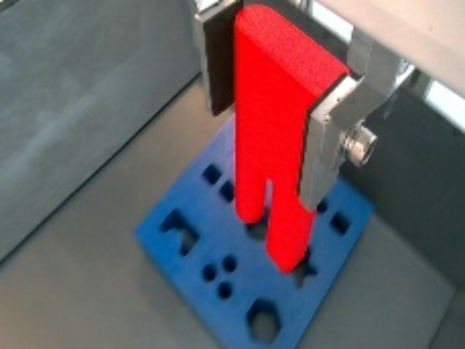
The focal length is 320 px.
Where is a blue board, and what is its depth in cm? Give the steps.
Position in the image: (218, 262)
Endpoints: (159, 203), (322, 299)
Size in pixels = sqrt((322 - 159)^2 + (299 - 203)^2) = 189 px
Real size ≈ 23.3 cm
Distance from the camera = focal length * real size / size in pixels = 320 * 23.3 / 189 = 39.4 cm
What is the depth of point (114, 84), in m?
0.51
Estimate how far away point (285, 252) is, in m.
0.18
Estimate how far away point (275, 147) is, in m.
0.14
